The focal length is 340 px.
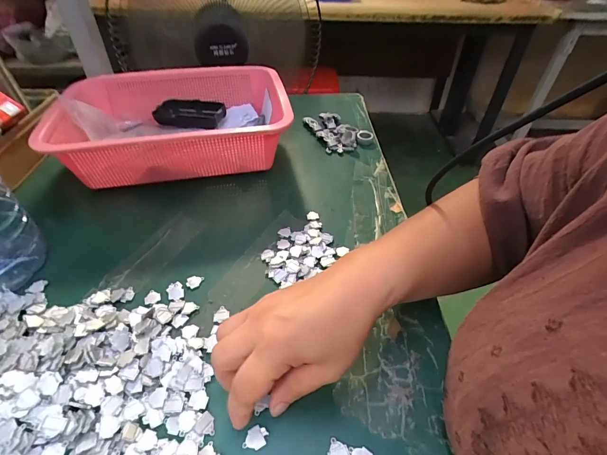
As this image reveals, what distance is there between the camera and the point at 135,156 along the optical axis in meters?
0.399

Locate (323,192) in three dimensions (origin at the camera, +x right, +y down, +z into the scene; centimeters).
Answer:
(2.6, -4.6, 44.4)

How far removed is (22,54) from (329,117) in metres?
1.568

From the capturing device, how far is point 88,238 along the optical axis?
38.2 centimetres

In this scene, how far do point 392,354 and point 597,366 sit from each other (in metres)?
0.155

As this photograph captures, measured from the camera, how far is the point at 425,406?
253 millimetres

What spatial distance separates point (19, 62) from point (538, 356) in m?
1.979

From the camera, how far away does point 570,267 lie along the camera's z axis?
0.567 feet

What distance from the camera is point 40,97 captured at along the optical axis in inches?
21.14

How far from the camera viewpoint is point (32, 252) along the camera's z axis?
35.2 centimetres

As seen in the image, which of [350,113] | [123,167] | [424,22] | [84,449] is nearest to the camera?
[84,449]

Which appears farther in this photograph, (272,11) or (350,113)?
(272,11)

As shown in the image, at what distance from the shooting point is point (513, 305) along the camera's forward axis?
19.0 centimetres

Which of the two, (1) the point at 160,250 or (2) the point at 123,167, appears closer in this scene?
(1) the point at 160,250

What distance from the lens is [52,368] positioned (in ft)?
0.818

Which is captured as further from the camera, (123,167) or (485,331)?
(123,167)

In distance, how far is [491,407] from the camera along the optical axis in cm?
18.1

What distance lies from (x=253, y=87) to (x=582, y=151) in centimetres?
45.0

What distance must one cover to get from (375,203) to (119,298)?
0.302 metres

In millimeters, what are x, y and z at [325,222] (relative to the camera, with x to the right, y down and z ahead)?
(26, -5, 394)

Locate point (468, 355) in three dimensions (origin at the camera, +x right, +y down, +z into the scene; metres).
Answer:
(0.101, 0.078, 0.207)

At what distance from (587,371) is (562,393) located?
1.5 cm

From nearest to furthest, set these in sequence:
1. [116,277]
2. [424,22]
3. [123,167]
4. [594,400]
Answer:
[594,400] → [116,277] → [123,167] → [424,22]
